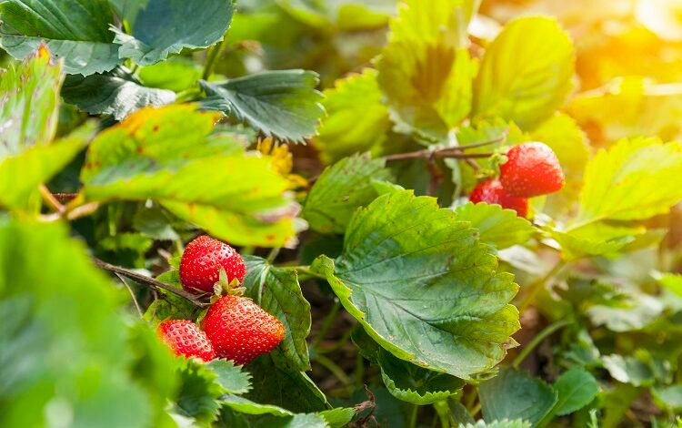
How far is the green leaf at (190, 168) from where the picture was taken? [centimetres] I'd say 32.9 cm.
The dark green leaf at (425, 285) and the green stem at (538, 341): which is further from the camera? Looks like the green stem.
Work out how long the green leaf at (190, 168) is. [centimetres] 6.0 cm or so.
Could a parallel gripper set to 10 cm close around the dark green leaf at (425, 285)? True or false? true
